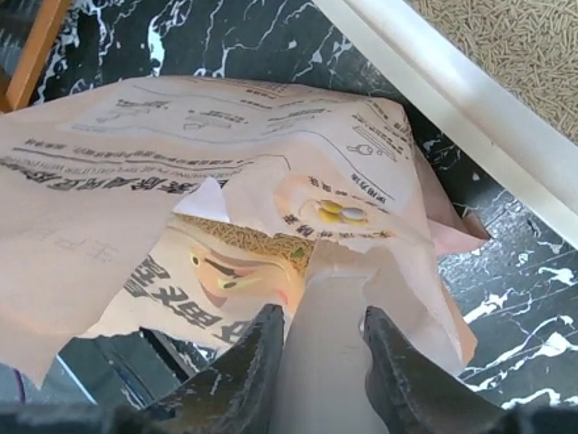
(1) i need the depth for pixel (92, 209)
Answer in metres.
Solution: It's roughly 0.172 m from the lens.
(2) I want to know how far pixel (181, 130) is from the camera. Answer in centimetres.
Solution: 24.2 cm.
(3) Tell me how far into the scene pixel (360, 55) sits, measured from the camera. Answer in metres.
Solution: That's 0.345 m.
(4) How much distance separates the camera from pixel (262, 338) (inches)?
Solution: 4.5 in, roughly.
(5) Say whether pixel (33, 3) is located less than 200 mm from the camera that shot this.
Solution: No
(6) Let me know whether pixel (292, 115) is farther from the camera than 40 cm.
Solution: No
